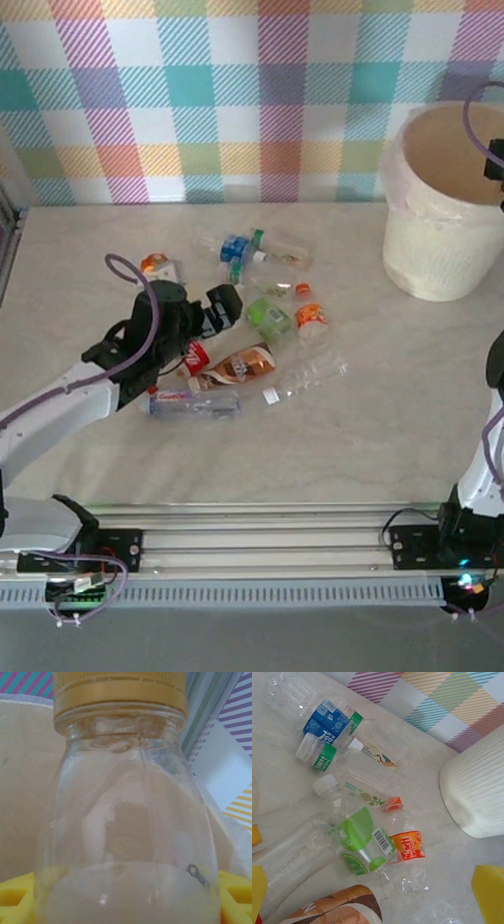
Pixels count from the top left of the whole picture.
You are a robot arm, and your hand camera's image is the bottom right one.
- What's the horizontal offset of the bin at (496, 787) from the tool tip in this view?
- 25.3 centimetres to the right to line up with the bin at (496, 787).
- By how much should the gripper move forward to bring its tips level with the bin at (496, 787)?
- Roughly 30.0 centimetres.
